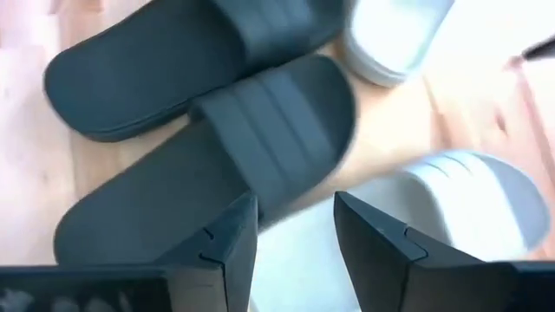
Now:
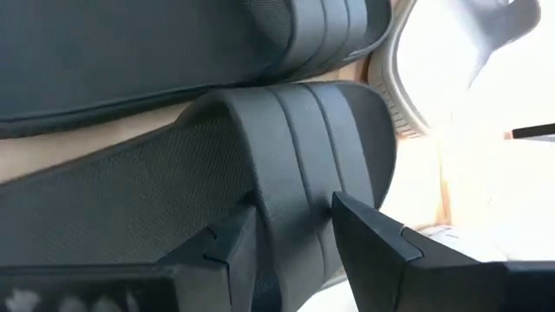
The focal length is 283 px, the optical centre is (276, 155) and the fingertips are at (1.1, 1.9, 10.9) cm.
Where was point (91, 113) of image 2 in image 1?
[149, 121]
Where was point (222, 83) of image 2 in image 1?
[222, 84]
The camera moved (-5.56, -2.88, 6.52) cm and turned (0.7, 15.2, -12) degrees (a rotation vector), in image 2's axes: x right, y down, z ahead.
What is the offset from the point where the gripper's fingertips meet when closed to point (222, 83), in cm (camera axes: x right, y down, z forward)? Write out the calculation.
Match in image 1: (222, 84)
Lens distortion: small
Corrected for the turn = (222, 84) rotated by (-0.7, -15.2, 12) degrees = (157, 63)
Parallax in x = 157 − 222 = -65 px
Pixels from centre = 157 − 276 = -119 px
Depth = (focal length × move right − pixels from centre × move ahead) / parallax = (283 × (-5.56) − (-119) × 6.52) / (-65) = (-1573.48 − (-775.88)) / (-65) = -797.6 / (-65) = 12.3 cm
Right of the camera = (x − centre x) × depth / focal length = (222 − 276) × 12.3 / 283 = -2.3 cm
Down from the camera = (y − centre y) × depth / focal length = (83 − 155) × 12.3 / 283 = -3.1 cm
Offset = (right, down, depth) − fingertips = (-2.3, -3.1, 12.3) − (1.1, 1.9, 10.9) = (-3.4, -5.0, 1.4) cm
Between the fingers? no
